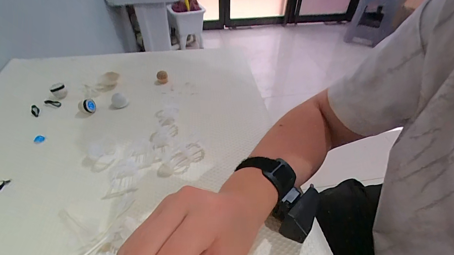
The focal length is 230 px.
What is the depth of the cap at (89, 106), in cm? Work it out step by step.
Opposite edges: (89, 98), (89, 113)
True size ≈ 2.8 cm
Size in the image = 113 − 98 = 15 px
Depth = focal length × true size / size in the image = 230 × 2.8 / 15 = 42.9 cm
